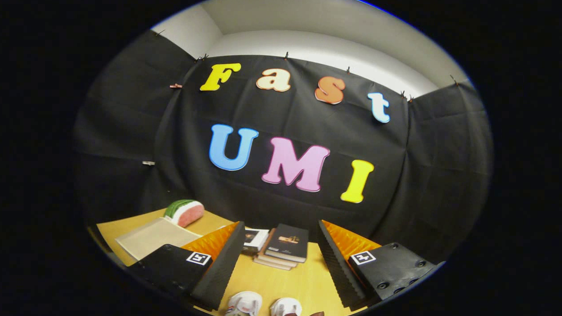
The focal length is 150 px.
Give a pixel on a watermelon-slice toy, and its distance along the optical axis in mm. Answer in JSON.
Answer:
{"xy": [184, 212], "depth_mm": 567}

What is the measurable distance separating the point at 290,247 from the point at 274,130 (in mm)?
726

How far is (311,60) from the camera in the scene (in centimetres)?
95.2

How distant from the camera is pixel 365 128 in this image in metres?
0.84

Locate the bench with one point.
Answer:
(303, 282)

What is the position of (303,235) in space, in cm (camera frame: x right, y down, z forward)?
(10.8, 42.0, 60.0)

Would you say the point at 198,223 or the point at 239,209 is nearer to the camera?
the point at 198,223

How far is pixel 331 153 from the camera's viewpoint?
0.85m

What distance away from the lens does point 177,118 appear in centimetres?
92.6

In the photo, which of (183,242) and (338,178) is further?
(338,178)

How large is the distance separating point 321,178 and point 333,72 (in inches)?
35.50

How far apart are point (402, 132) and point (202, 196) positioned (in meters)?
1.56

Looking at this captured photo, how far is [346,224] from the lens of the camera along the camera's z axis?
0.82 meters

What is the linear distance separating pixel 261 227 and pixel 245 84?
1.15m

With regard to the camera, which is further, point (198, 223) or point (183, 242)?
point (198, 223)

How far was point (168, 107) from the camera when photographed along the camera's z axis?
89.5 centimetres

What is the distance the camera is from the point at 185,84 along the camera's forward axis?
3.153 ft

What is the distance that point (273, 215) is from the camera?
0.86 meters

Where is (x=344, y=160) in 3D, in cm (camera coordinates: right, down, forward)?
(39.0, 1.3, 84.1)
